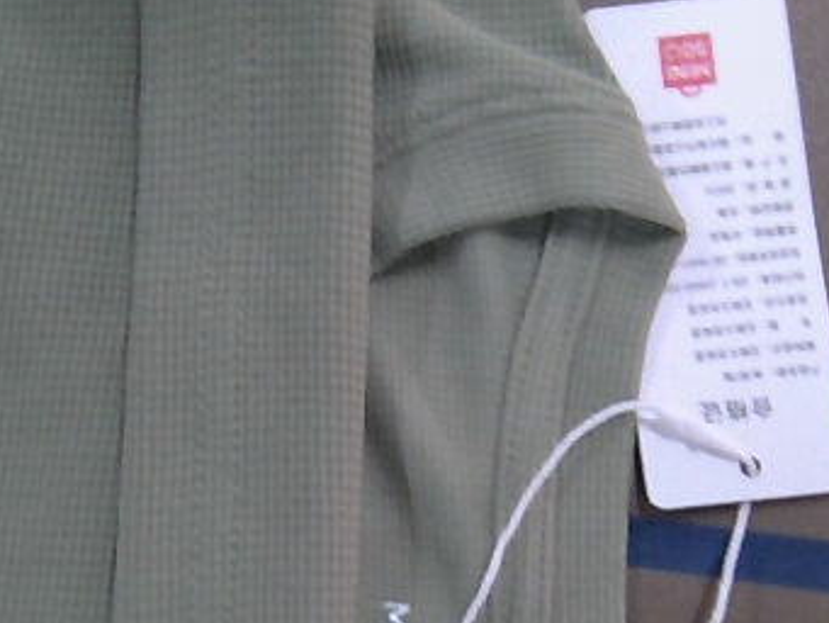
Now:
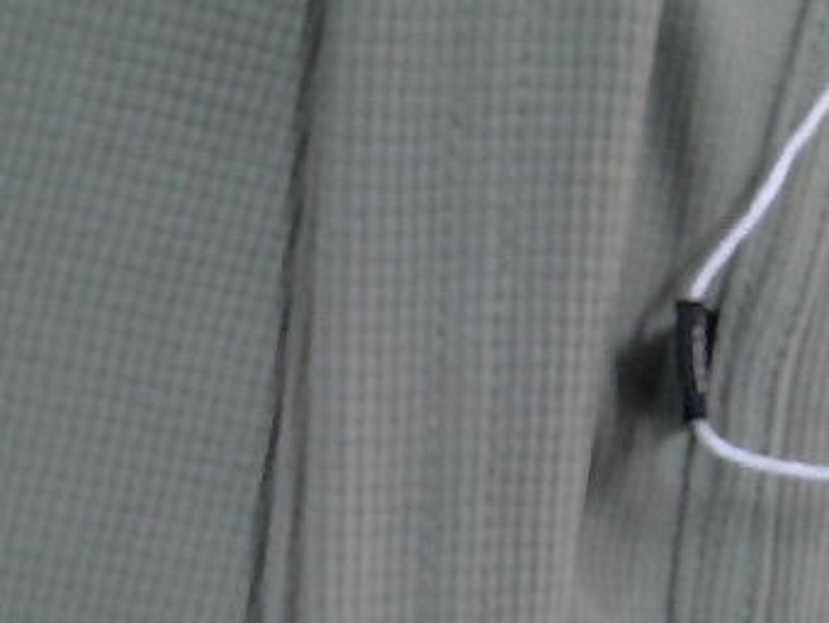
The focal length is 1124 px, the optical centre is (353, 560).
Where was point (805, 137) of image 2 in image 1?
[513, 531]
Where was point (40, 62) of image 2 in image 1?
[23, 588]
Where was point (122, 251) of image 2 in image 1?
out of view
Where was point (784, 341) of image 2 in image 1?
out of view
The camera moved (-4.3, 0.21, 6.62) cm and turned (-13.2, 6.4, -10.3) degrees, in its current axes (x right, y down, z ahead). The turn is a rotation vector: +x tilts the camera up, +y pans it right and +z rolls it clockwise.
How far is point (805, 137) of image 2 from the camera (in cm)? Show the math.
Match in image 1: (513, 531)
Lens distortion: small
Without the rotation = (513, 531) rotated by (13.2, -6.4, 10.3) degrees = (416, 287)
Disparity in x = 416 - 805 = -389 px
Pixels from centre = 416 - 353 = 63 px
Depth = (focal length × move right - pixels from centre × move ahead) / disparity = (1124 × (-4.3) - 63 × 6.62) / (-389) = (-4833.2 - 417.06) / (-389) = -5250.26 / (-389) = 13.5 cm
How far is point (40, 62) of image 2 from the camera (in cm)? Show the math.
Match in image 1: (23, 588)
Lens distortion: small
Without the rotation = (23, 588) rotated by (13.2, -6.4, 10.3) degrees = (-105, 246)
Disparity in y = 246 - 62 = 184 px
Pixels from centre = 246 - 560 = -314 px
Depth = (focal length × move down - pixels from centre × move ahead) / disparity = (1124 × 0.21 - (-314) × 6.62) / 184 = (236.04 - (-2078.68)) / 184 = 2314.72 / 184 = 12.6 cm
